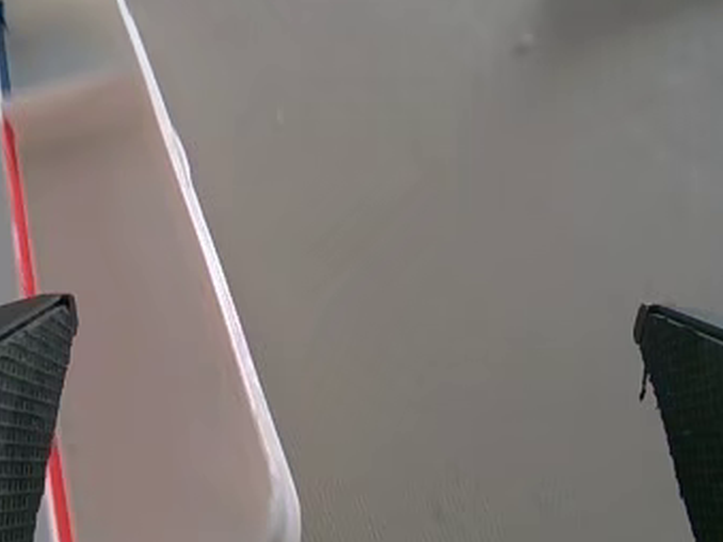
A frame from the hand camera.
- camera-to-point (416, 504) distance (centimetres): 15
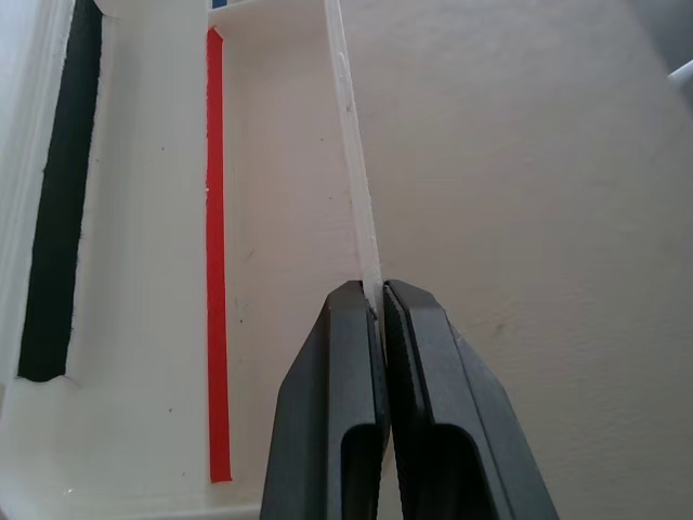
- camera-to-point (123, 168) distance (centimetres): 14
